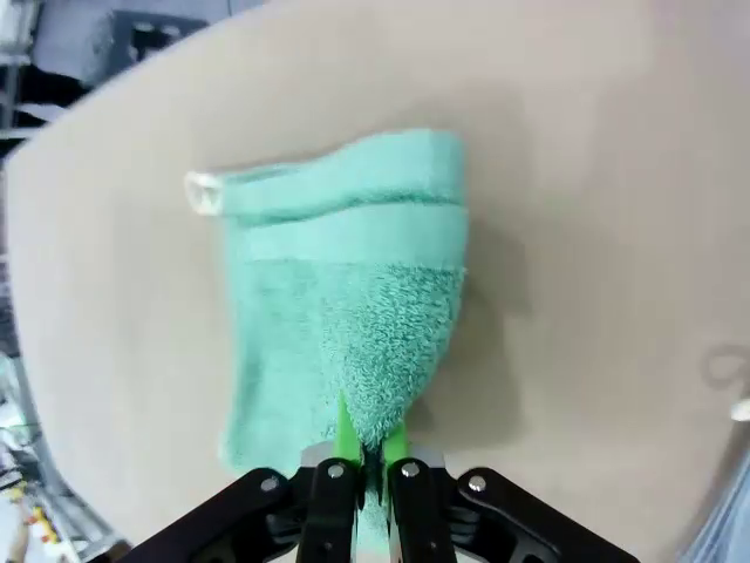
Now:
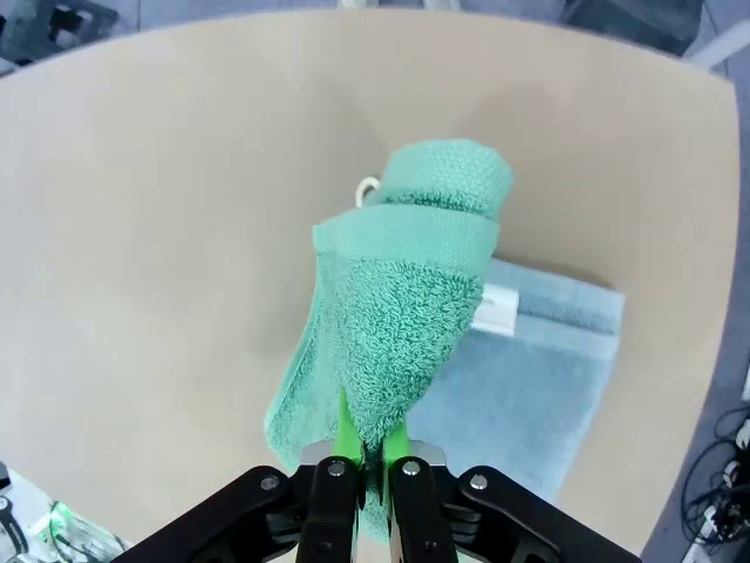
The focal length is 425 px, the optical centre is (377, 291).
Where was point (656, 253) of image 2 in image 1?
out of view
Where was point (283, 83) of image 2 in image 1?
[569, 81]
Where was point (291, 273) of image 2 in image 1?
[609, 412]
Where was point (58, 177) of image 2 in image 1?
[171, 243]
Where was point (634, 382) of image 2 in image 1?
out of view
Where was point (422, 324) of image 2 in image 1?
moved
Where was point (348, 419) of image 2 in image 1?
moved
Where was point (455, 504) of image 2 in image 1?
on the gripper
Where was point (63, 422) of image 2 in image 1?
hidden
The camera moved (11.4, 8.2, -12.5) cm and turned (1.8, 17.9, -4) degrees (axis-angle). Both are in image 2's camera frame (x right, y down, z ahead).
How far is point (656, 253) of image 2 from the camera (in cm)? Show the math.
Same point in image 1: out of view, so can't triangulate
Depth ≈ 27.5 cm
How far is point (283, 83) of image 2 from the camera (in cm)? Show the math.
Same point in image 1: (569, 81)
Lens distortion: too large to triangulate
Depth ≈ 30.7 cm
